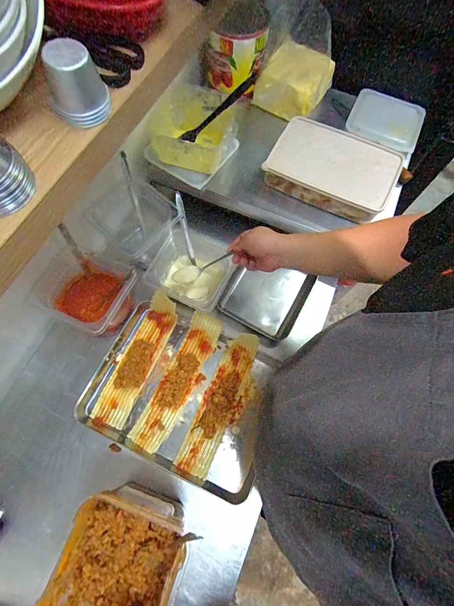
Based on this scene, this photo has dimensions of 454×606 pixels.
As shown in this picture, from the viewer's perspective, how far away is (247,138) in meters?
0.742

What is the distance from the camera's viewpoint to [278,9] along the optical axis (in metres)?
0.621

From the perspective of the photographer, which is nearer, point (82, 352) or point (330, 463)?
point (330, 463)

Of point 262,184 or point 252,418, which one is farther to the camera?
point 262,184

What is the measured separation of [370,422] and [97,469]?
1.902 feet

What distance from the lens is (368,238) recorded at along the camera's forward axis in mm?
457

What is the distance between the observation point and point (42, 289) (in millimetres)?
593

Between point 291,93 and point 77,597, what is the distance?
1.074 meters

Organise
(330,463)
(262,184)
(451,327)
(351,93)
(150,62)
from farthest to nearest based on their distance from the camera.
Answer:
(351,93)
(262,184)
(150,62)
(330,463)
(451,327)

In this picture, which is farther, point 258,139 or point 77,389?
point 258,139

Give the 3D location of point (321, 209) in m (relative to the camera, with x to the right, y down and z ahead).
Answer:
(0.229, -0.224, 0.695)

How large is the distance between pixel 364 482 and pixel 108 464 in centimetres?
55.4

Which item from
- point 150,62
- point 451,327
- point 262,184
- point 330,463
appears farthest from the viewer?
point 262,184

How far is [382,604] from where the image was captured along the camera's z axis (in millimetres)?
196

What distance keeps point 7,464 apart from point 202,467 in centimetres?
39.6

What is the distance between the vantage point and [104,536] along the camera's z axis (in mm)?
459

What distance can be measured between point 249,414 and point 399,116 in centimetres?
89.6

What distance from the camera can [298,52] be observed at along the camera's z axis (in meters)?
0.707

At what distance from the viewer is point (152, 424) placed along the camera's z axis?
0.616 m

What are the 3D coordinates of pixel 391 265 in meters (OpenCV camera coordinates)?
(0.260, -0.059, 0.455)

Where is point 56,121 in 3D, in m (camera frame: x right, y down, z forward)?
(-0.160, -0.170, 0.271)

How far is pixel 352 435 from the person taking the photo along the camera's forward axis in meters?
0.246

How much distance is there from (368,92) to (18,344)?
1084mm
